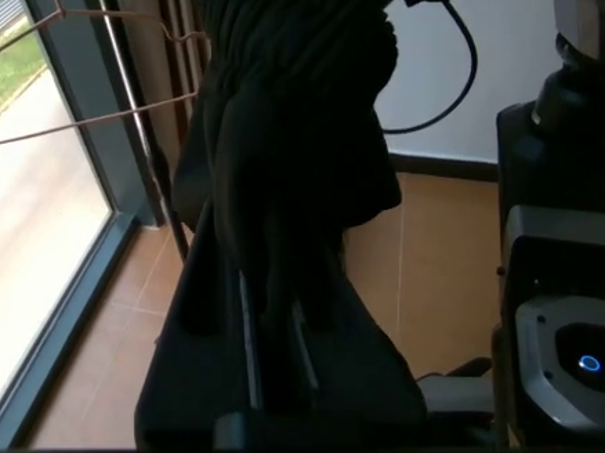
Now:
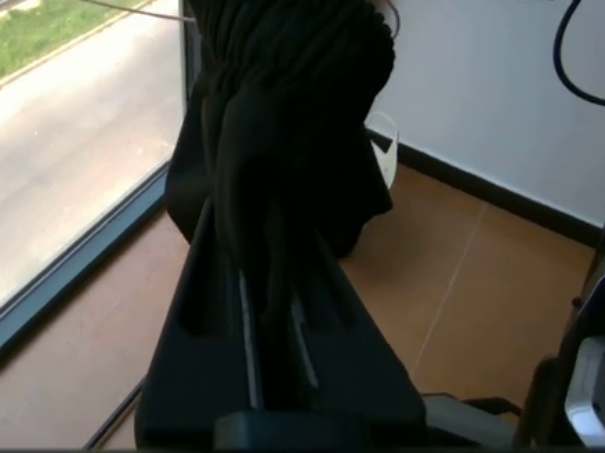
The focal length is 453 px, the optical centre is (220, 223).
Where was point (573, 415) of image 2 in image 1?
[529, 383]
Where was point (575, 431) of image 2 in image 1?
[534, 401]
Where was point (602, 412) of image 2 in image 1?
[552, 375]
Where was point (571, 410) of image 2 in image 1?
[526, 380]
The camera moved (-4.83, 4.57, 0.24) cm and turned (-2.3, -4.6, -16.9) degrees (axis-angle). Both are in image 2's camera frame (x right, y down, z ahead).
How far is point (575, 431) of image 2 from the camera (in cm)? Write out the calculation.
Same point in image 1: (534, 401)
Lens distortion: small
Without the rotation = (534, 401) rotated by (2.3, 4.6, 16.9) degrees = (517, 481)
Parallax in x = 517 - 575 = -58 px
Pixels from centre = 517 - 220 = 297 px
Depth = (focal length · move right - pixels from centre · move ahead) / parallax = (453 · (-4.83) - 297 · 0.24) / (-58) = (-2187.99 - 71.28) / (-58) = -2259.27 / (-58) = 39.0 cm
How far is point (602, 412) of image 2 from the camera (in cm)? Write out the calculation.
Same point in image 1: (552, 375)
Lens distortion: small
Without the rotation = (552, 375) rotated by (2.3, 4.6, 16.9) degrees = (544, 462)
Parallax in x = 544 - 602 = -58 px
Pixels from centre = 544 - 220 = 324 px
Depth = (focal length · move right - pixels from centre · move ahead) / parallax = (453 · (-4.83) - 324 · 0.24) / (-58) = (-2187.99 - 77.76) / (-58) = -2265.75 / (-58) = 39.1 cm
